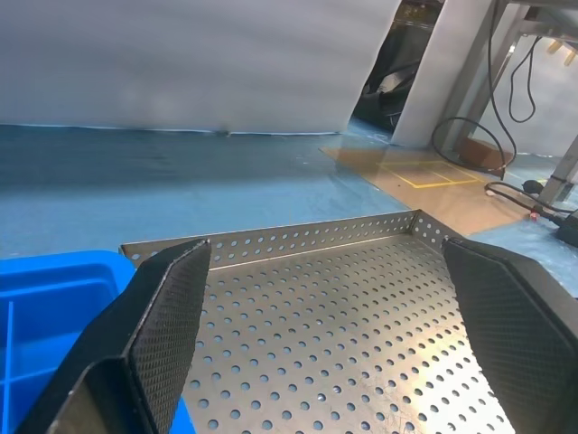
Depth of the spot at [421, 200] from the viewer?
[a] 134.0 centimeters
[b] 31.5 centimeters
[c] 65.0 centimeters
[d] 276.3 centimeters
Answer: [c] 65.0 centimeters
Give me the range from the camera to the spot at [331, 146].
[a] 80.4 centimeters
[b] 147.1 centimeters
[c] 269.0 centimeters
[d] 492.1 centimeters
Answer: [a] 80.4 centimeters
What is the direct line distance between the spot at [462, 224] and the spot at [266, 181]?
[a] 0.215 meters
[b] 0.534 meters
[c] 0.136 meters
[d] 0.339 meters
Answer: [d] 0.339 meters
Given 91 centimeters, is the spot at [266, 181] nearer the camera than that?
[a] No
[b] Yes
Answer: [b] Yes
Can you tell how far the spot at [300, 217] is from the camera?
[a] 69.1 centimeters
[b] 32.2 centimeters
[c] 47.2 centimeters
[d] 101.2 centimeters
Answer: [c] 47.2 centimeters
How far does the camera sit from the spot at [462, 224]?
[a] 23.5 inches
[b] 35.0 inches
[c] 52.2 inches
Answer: [a] 23.5 inches
